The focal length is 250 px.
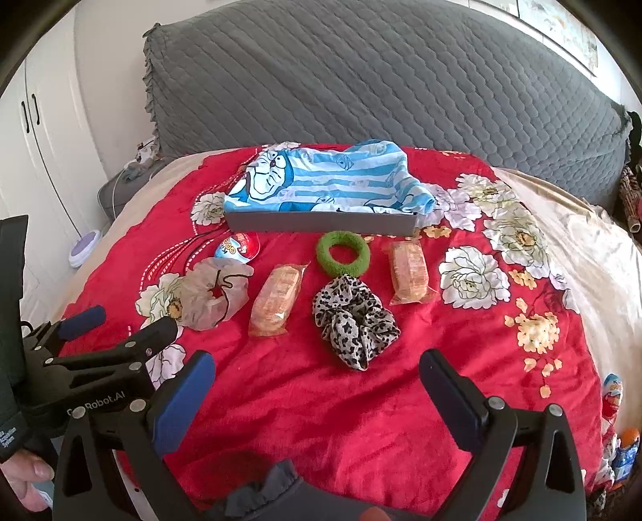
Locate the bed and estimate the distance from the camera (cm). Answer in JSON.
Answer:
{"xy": [401, 401], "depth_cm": 18.6}

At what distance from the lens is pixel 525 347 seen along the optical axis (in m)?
0.193

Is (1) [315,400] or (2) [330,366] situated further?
(2) [330,366]

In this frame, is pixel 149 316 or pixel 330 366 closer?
pixel 330 366

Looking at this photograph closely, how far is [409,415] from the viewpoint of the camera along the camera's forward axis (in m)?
0.183

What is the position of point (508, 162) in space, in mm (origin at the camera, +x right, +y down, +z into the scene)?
(634, -396, 574)

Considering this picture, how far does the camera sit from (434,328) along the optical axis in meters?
0.243

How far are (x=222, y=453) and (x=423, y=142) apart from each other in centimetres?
83.4

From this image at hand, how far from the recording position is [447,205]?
0.377 metres

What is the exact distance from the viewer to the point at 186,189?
0.470 metres

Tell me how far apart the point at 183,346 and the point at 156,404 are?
0.213 m

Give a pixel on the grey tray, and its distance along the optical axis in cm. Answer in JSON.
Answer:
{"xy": [321, 221], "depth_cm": 35.3}

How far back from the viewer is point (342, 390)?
207 millimetres

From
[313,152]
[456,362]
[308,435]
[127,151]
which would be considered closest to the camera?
[308,435]

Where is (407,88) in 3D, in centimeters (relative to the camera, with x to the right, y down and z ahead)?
(25.3, -55.1, 51.5)

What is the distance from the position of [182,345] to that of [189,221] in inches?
10.34

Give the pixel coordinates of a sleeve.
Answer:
[260,489]

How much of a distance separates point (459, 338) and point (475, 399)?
18.6 cm

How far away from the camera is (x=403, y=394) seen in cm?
18.8

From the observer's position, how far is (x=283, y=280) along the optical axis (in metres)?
0.281
